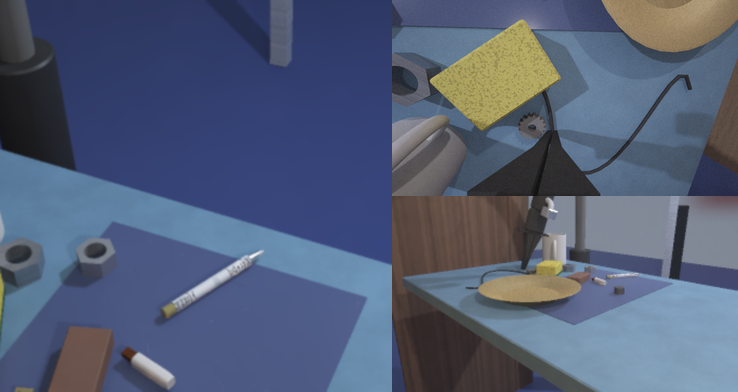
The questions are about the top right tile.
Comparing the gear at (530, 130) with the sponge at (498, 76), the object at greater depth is the gear.
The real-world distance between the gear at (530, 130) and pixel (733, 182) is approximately 2.614m.
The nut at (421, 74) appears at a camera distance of 0.117m.
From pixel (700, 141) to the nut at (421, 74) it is 0.384m.
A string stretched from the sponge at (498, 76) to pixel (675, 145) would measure 0.282m.
